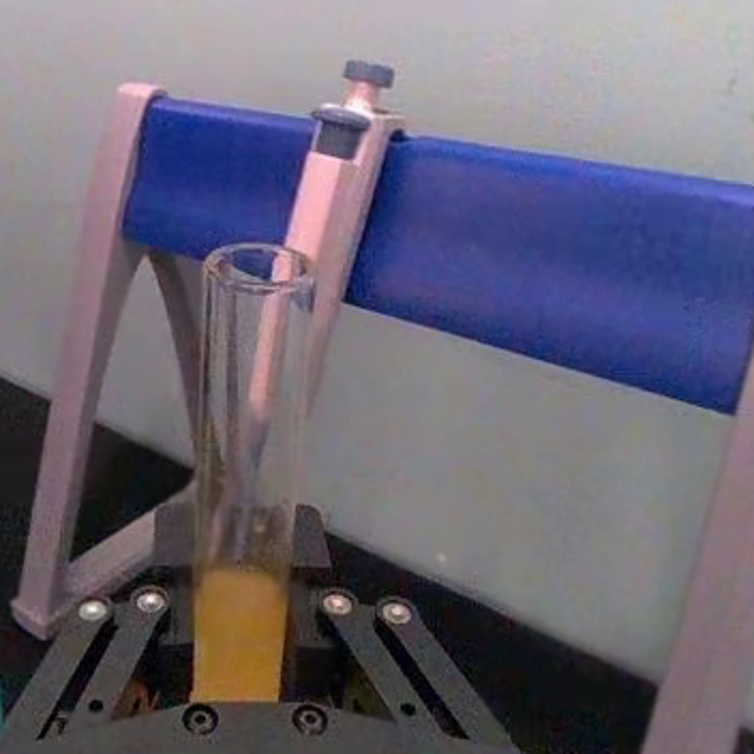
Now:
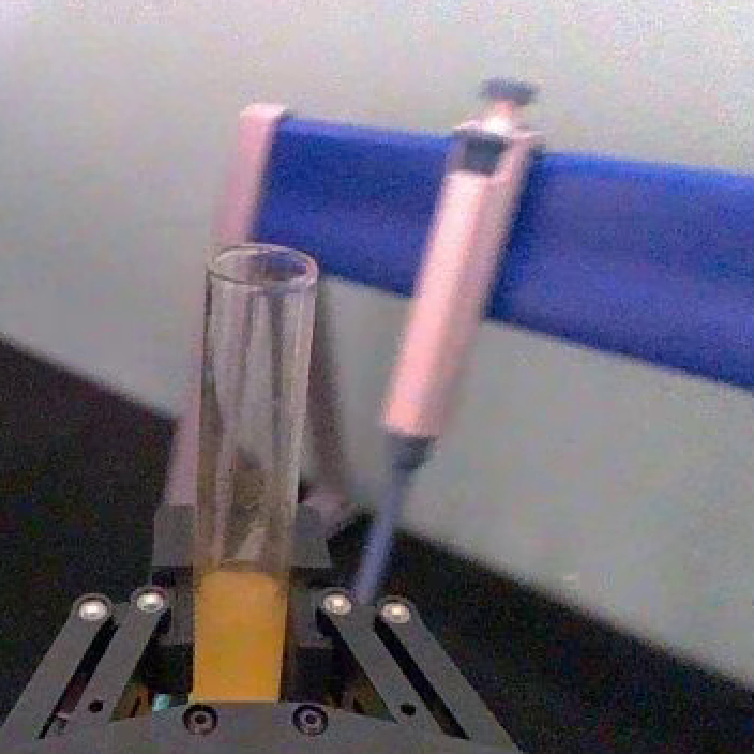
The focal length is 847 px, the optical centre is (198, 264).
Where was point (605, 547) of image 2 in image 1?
[464, 526]
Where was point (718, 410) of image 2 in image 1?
[567, 391]
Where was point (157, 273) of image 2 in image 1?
[39, 256]
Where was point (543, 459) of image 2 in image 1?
[408, 441]
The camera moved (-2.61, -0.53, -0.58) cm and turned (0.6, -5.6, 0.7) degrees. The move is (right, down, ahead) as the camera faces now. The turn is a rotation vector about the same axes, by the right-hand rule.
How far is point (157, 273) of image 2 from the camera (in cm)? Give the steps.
Same point in image 1: (39, 256)
Lens distortion: small
Corrected for the turn = (39, 256) rotated by (-0.6, 5.6, -0.7) degrees = (123, 266)
Parallax in x = 123 - 157 = -34 px
Pixels from centre = 123 - 198 = -75 px
Depth = (focal length * move right - pixels from centre * move ahead) / parallax = (847 * (-2.61) - (-75) * (-0.58)) / (-34) = (-2210.67 - 43.5) / (-34) = -2254.17 / (-34) = 66.3 cm
